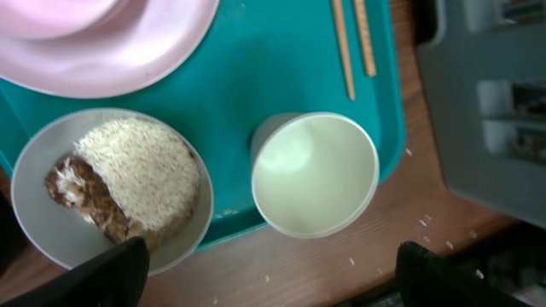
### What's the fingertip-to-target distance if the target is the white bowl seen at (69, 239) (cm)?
16.7 cm.

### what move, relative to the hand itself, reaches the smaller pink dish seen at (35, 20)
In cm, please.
Left by 15.8 cm, then up by 7.2 cm, then forward by 13.2 cm.

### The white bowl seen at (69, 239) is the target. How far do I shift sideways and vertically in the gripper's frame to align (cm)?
Left by 13.8 cm, then down by 6.1 cm.

